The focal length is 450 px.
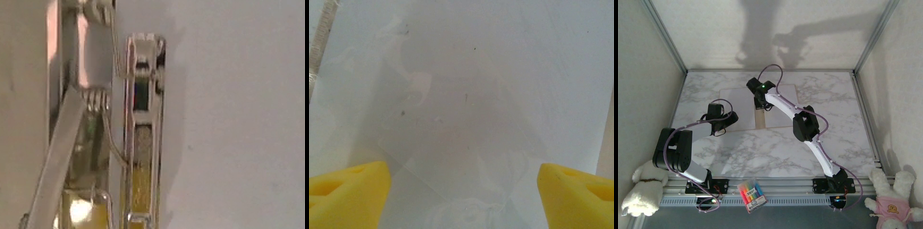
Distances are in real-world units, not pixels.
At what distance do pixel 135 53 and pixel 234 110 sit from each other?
0.107ft

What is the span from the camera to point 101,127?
0.127m

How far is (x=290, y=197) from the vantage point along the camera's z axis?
0.133 metres

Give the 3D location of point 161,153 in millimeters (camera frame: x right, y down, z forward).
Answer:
(2, 11, 128)

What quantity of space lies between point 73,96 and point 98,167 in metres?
0.021

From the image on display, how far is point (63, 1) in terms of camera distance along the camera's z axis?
12.6 cm

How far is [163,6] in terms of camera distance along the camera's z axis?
0.417ft

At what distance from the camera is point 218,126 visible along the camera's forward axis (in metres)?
0.130

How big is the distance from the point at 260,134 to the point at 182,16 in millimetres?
40

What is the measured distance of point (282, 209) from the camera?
0.437ft

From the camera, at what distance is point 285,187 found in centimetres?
13.3

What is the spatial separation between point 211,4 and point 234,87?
0.95 inches

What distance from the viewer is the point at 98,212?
0.127m

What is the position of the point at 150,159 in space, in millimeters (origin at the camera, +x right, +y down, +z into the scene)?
(-1, 13, 127)

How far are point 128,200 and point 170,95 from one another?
3.2 cm

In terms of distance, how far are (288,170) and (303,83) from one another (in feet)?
0.085

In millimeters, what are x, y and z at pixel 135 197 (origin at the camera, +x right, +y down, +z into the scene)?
(-5, 24, 128)

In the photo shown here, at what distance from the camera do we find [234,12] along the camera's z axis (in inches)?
5.08
